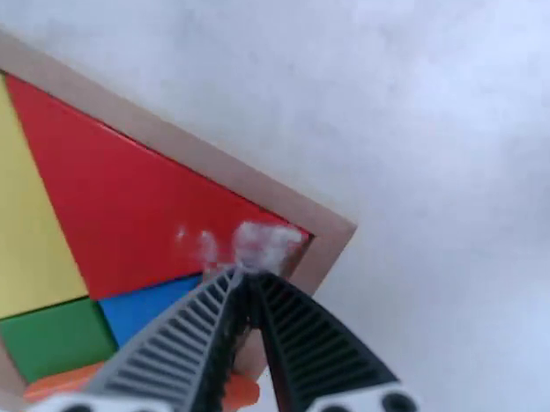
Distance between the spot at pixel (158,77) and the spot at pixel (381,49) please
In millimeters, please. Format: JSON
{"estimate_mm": 63}
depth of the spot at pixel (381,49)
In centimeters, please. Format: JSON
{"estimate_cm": 11.0}
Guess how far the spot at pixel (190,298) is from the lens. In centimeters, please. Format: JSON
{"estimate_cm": 10.5}
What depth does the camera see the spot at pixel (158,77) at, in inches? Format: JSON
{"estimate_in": 4.5}
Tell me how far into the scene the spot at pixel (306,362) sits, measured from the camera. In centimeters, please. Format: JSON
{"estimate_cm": 8.7}
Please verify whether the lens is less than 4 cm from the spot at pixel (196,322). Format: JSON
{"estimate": false}
